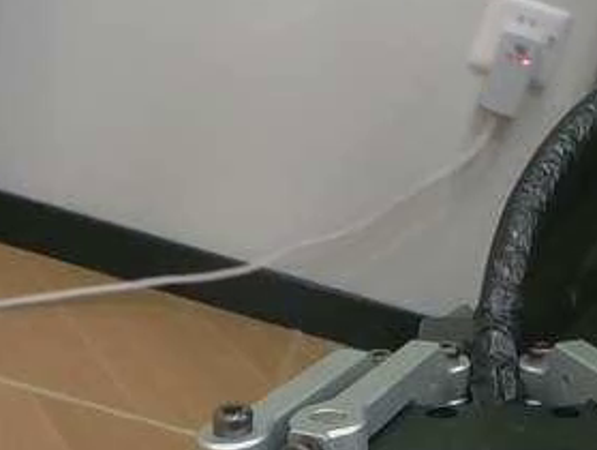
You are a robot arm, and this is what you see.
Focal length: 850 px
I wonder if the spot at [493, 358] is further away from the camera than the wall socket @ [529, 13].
No.
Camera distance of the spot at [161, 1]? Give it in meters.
Approx. 0.91m.
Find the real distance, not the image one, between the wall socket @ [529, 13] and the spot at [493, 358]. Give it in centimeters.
Approx. 73cm.
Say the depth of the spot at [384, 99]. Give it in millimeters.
Approx. 899mm.
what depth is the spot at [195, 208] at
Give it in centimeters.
Approx. 98cm.
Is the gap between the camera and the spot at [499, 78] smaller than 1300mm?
Yes.
